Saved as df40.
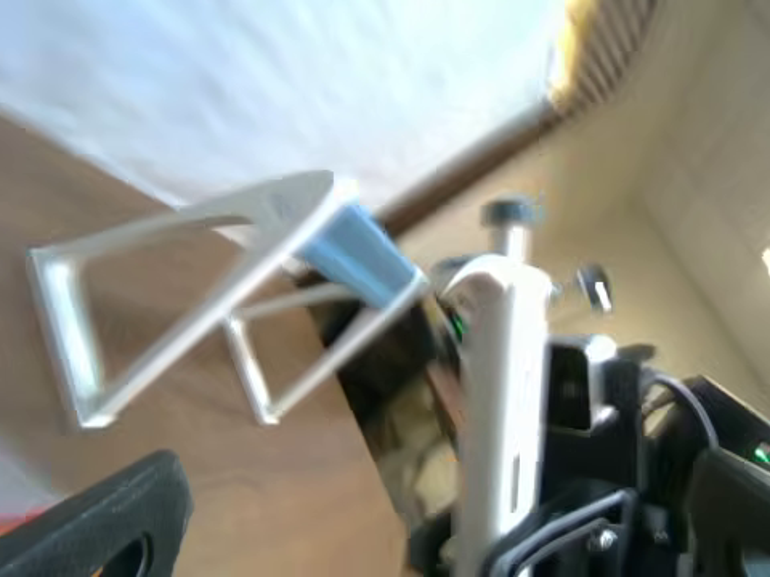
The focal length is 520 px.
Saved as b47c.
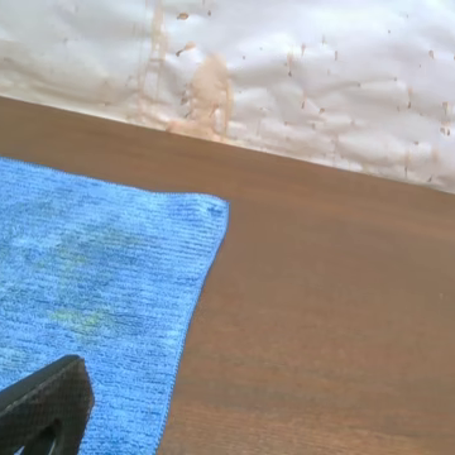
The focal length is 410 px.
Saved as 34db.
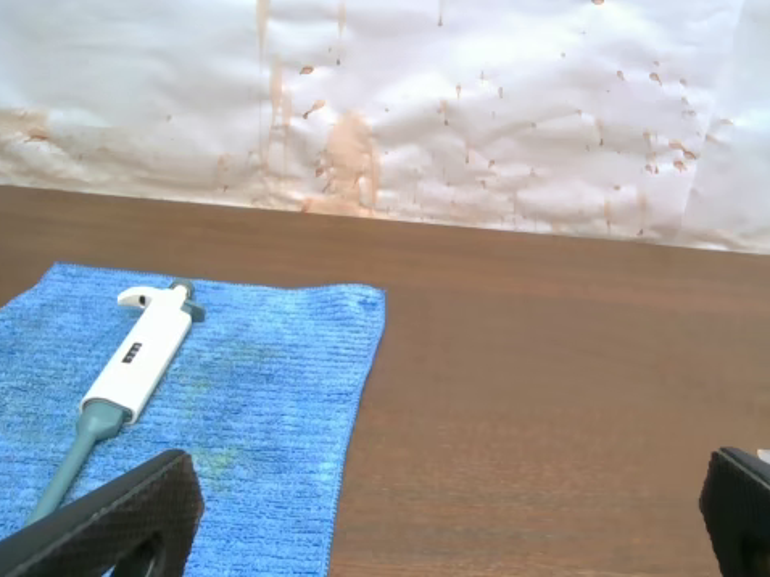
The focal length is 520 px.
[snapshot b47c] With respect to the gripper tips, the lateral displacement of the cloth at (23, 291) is 20 cm to the left.
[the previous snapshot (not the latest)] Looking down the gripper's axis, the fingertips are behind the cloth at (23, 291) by 17 cm.
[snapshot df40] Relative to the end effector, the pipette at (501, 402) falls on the right.
